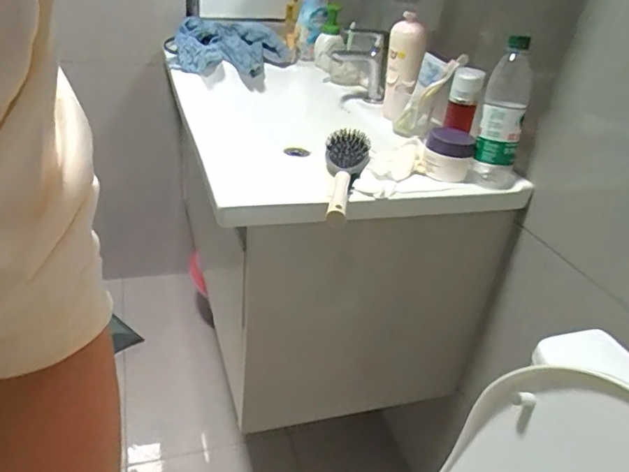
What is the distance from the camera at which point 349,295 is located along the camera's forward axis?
3.988 feet

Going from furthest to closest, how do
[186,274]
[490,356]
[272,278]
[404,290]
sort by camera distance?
[186,274] → [272,278] → [404,290] → [490,356]

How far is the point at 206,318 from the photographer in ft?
5.413

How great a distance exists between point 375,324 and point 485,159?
1.726 ft

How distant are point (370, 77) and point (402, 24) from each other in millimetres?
226

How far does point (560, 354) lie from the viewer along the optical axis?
679 millimetres

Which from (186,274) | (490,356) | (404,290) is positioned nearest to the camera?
(490,356)

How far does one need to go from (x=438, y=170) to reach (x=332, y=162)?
0.585 ft

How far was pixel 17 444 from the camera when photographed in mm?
272

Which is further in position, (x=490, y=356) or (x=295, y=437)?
(x=295, y=437)

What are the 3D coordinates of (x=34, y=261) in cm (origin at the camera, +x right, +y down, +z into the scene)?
(-11.5, 1.0, 21.2)

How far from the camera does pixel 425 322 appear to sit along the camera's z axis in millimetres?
1134

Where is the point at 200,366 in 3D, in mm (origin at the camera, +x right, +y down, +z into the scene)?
(-360, 413, 1639)

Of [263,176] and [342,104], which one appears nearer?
[342,104]

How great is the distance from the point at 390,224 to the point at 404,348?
0.345 meters

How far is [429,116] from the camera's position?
98.8 centimetres

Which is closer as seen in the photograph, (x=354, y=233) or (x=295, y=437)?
(x=354, y=233)

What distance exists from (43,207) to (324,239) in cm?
97.9

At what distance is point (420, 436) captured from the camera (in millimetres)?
1323

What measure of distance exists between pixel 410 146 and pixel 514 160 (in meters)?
0.165

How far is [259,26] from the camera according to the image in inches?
53.72

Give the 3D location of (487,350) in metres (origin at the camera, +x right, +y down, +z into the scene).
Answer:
(0.341, 0.225, 1.020)

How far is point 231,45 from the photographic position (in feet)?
4.524
